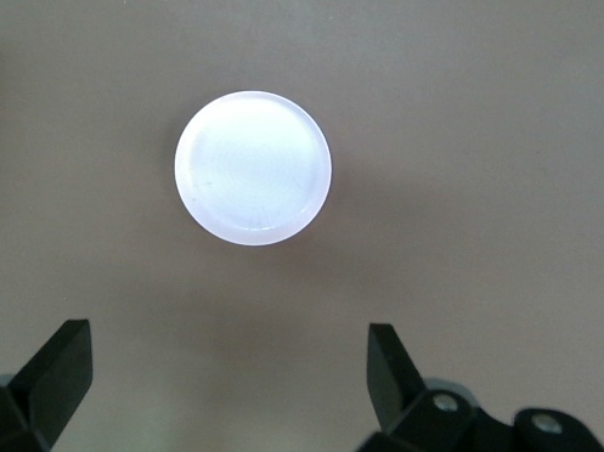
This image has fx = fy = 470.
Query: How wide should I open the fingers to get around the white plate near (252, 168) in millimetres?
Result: about 186mm
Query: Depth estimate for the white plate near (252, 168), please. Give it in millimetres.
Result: about 564mm
